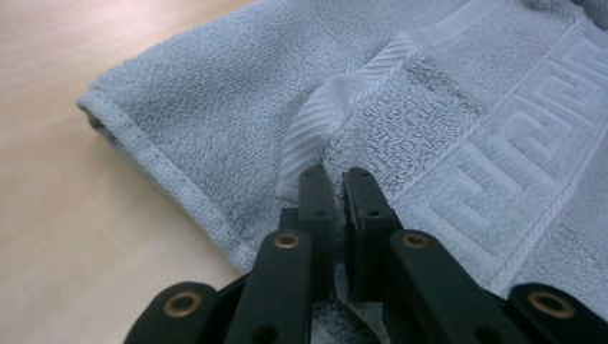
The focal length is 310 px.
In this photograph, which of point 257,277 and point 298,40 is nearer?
point 257,277

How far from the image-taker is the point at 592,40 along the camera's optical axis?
24.0 centimetres

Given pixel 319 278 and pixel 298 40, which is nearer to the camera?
pixel 319 278

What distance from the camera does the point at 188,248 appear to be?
3.82 inches

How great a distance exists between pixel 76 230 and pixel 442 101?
0.183 metres

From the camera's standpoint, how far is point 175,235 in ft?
0.323

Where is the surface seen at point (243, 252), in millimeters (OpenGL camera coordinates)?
(-18, -24, -93)

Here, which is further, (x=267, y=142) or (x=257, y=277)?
(x=267, y=142)

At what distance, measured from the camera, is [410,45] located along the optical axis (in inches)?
7.35

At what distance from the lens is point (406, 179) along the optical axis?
132 mm

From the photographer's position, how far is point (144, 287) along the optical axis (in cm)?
11.0

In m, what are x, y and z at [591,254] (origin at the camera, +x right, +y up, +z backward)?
(0.130, -0.037, -0.140)

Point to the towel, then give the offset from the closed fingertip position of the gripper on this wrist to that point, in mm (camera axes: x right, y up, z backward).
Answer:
(443, 108), offset (68, 43, -58)

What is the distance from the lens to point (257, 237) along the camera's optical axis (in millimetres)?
98

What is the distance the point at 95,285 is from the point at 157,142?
0.178 ft

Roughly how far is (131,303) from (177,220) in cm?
3.5

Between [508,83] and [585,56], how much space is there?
0.089 m

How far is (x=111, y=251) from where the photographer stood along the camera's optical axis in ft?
0.369
